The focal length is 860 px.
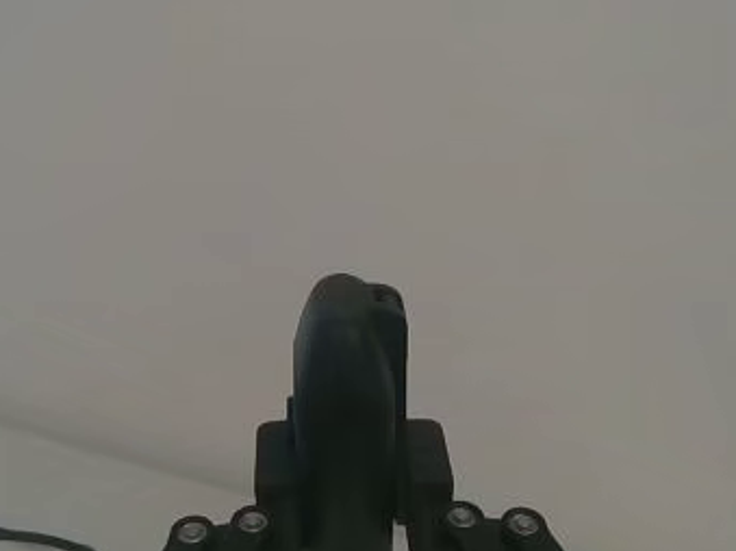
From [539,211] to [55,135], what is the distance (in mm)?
363

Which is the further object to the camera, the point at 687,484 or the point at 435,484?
the point at 687,484

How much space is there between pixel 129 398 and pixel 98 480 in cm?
7.6

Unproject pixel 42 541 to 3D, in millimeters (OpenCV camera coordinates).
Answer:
(-210, 171, 536)

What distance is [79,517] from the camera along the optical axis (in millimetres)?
574

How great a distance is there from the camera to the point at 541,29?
52.8cm

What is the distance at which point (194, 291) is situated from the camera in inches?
25.05

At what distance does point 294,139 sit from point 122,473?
0.936ft

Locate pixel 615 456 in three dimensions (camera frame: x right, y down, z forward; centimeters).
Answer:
(16.5, 12.2, 58.4)

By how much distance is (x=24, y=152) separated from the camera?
64.6 centimetres

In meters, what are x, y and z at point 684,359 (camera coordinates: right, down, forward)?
(0.201, 0.053, 0.556)

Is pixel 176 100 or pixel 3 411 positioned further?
pixel 3 411

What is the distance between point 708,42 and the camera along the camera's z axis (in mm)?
506

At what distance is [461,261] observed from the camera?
578mm

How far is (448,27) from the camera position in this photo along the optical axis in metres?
0.541

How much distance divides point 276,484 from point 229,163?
0.470 m

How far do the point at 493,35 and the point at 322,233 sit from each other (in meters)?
0.175

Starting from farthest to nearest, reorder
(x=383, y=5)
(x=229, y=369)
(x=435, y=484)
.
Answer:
(x=229, y=369) > (x=383, y=5) > (x=435, y=484)

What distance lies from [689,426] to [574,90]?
23.0 cm

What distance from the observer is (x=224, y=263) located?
0.624 meters

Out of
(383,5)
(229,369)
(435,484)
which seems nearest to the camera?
(435,484)

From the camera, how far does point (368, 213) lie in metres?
0.586
